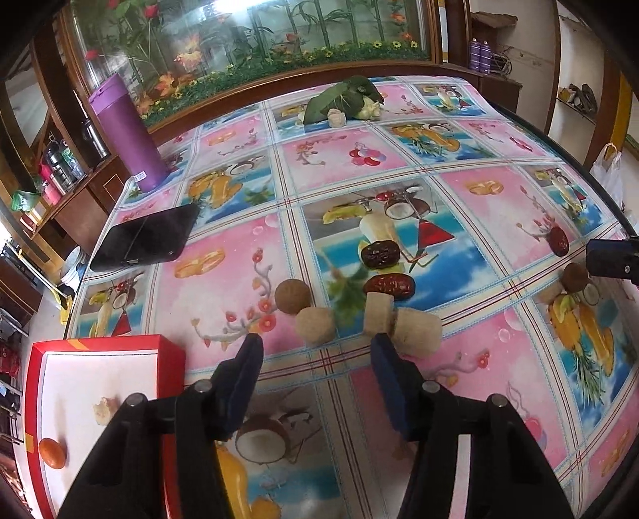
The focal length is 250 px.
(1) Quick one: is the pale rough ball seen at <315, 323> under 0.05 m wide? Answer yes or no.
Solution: yes
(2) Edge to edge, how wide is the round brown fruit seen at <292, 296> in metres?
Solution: 0.023
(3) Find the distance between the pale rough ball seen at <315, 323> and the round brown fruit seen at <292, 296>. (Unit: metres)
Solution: 0.022
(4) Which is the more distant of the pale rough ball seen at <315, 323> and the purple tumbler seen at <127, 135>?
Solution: purple tumbler
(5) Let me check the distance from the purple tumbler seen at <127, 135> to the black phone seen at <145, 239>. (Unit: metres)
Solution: 0.203
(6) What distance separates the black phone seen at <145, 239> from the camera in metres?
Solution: 0.225
